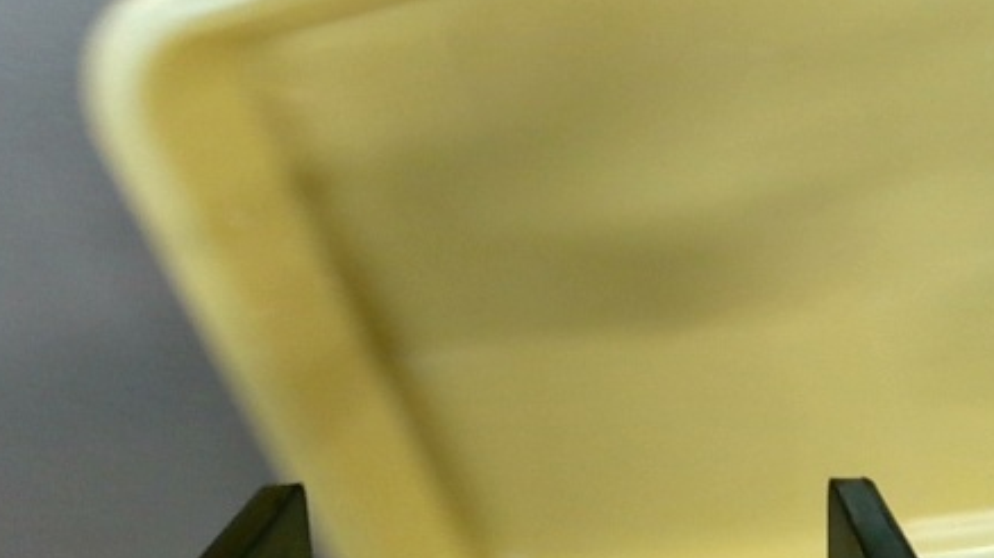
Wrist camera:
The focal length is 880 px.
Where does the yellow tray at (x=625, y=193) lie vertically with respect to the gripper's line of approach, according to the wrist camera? 4.6 cm up.
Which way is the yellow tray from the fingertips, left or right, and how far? 1.1 cm to the right.
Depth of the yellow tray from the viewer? 23.8 cm.
